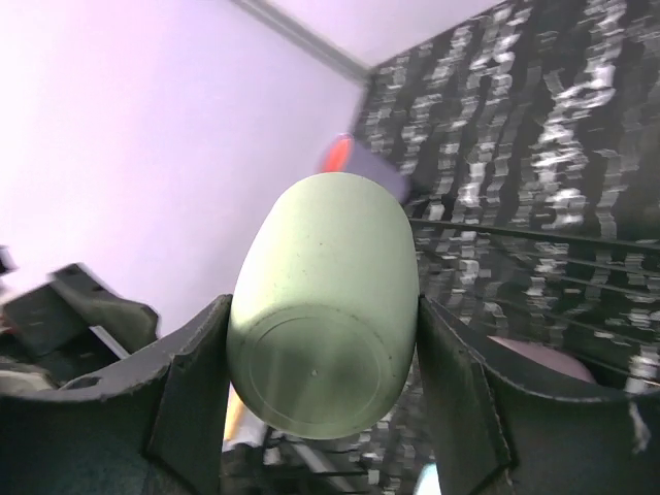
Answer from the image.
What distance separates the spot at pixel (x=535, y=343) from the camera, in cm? 38.8 cm
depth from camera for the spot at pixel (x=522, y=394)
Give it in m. 0.063 m
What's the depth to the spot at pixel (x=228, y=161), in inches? 31.5 in
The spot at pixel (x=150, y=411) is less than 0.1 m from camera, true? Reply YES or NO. YES
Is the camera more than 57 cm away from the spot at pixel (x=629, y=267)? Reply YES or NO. NO
